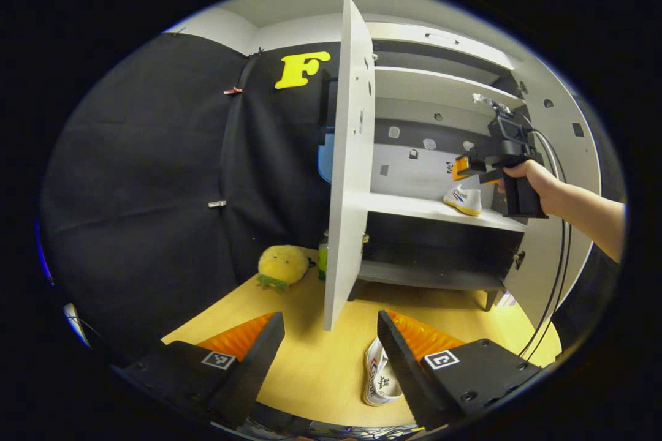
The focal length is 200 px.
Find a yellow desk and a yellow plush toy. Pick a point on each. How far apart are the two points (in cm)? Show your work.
Yellow desk: pixel (306, 368), depth ≈ 28.5 cm
Yellow plush toy: pixel (284, 267), depth ≈ 55.0 cm
Offset across the image ≈ 20.1 cm
Depth offset = 55.0 − 28.5 = 26.5 cm
Distance = √(offset across the image² + depth offset²) = √(20.1² + 26.5²) = 33.3 cm
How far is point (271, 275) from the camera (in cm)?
53.5
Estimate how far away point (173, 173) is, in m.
0.59
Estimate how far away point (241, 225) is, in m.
0.93
